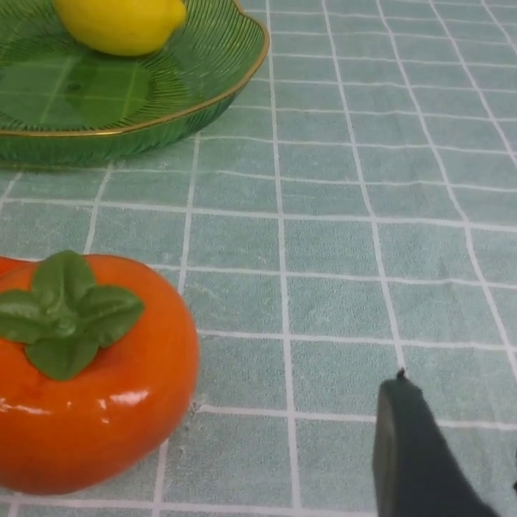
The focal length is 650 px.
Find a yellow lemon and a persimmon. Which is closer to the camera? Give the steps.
Yellow lemon: pixel (123, 27), depth: about 43.6 cm
Persimmon: pixel (63, 363), depth: about 19.6 cm
Depths: 19.6 < 43.6
Answer: persimmon
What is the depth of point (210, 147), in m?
0.389
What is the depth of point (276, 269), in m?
0.315
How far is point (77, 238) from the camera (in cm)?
32.4
